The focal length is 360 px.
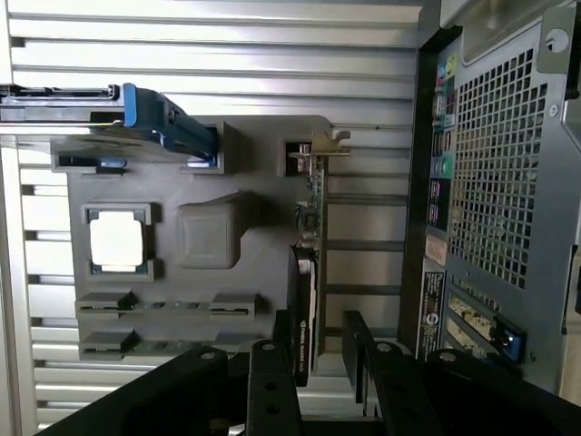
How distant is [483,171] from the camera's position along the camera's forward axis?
7.95 inches

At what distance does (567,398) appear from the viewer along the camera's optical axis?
139 mm

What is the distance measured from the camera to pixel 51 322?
1.061 feet

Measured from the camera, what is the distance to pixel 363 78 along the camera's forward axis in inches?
11.43

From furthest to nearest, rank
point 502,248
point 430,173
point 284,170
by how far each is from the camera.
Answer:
point 430,173, point 284,170, point 502,248

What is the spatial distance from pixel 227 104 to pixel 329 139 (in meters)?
0.152

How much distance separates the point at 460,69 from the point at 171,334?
0.996 ft

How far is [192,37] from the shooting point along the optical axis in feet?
0.947

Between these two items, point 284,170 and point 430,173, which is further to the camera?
point 430,173

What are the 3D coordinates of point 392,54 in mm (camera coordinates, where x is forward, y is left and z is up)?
(287, -83, 136)

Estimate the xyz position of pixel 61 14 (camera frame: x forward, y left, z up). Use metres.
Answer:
(0.287, 0.186, 0.168)

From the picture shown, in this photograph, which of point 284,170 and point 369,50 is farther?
point 369,50

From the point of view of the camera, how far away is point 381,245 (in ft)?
1.007

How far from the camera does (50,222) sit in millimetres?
307

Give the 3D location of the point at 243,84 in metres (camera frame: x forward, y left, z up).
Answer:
(0.292, 0.038, 0.113)

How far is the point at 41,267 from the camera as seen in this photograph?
0.313 metres

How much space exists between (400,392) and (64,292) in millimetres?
326

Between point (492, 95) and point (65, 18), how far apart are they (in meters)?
0.323

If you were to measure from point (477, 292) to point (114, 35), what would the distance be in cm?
32.8

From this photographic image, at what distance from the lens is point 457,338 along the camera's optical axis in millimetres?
269

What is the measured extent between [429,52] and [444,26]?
1.56 inches

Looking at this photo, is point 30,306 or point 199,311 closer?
point 199,311

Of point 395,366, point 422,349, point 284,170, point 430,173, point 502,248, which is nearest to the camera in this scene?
point 395,366
